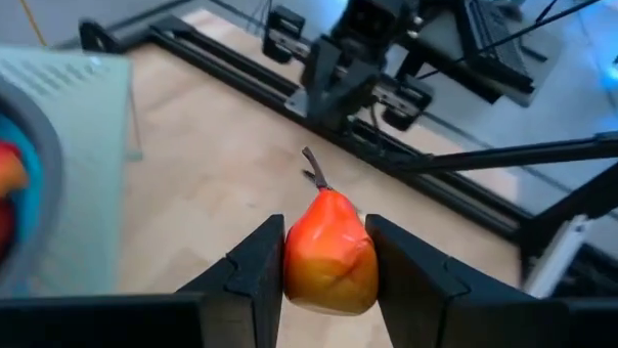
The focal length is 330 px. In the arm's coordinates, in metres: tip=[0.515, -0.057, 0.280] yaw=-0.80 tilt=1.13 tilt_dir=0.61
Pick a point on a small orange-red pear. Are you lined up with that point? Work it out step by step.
Small orange-red pear: pixel (329, 257)
Where the gripper would land if lowered straight down: (323, 225)
Offset right in the picture ≈ -0.005 m
Offset up in the picture ≈ -0.020 m
Picture right, in the arm's axes = (cos(yaw), sin(yaw)) = (cos(-0.80), sin(-0.80)) = (0.697, -0.717)
Picture up, in the arm's axes = (-sin(yaw), cos(yaw)) = (0.717, 0.697)
Move = offset right × picture right + offset up × picture up = -0.005 × (0.697, -0.717) + (-0.020) × (0.717, 0.697) = (-0.018, -0.010) m
Target = tip + move = (0.515, -0.057) + (-0.018, -0.010) = (0.497, -0.067) m
Length of the move = √((-0.018)² + (-0.010)²) = 0.021 m
Lined up (within 0.02 m)? 0.021 ≥ 0.02, so no
